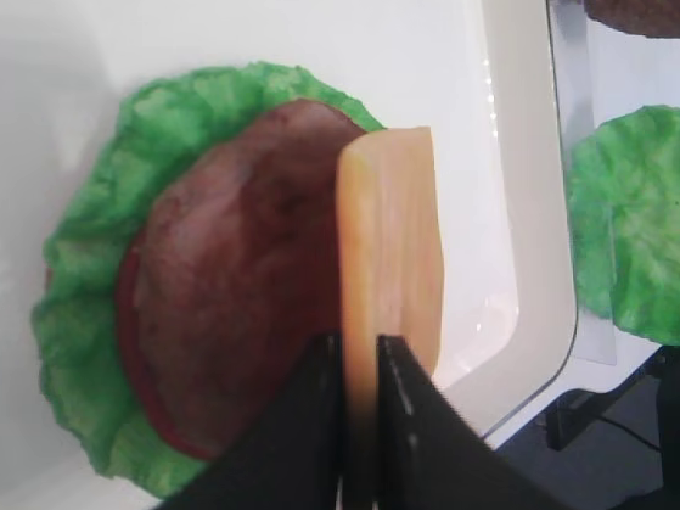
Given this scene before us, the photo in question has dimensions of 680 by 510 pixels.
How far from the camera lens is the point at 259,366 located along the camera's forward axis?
140mm

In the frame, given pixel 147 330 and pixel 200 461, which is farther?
pixel 200 461

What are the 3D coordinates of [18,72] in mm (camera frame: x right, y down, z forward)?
(-75, -43, 140)

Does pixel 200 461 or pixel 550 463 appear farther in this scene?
pixel 550 463

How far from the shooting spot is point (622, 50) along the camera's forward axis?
32.1 centimetres

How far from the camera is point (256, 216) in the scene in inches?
5.28

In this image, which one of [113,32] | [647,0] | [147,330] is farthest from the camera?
[647,0]

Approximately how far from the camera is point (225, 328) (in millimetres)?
133

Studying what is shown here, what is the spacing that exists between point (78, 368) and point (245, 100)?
0.238 ft

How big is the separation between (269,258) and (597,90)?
0.809 feet

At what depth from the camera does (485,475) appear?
72mm

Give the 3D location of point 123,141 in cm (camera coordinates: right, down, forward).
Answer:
(-4.9, -2.6, 13.6)

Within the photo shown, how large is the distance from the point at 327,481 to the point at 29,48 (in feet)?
0.394

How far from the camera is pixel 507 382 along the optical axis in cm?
26.1

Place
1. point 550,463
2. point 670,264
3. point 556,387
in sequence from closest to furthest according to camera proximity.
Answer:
point 670,264, point 556,387, point 550,463

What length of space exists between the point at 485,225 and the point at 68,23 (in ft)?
0.585

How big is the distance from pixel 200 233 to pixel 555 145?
17.3 centimetres

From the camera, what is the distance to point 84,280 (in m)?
0.132

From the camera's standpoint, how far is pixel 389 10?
0.680 ft

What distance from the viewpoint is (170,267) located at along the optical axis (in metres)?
0.125

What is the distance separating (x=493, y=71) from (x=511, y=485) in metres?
0.208

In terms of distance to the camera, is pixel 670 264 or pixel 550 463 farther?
pixel 550 463

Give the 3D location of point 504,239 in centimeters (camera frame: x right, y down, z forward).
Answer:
(7.4, -0.7, 26.8)
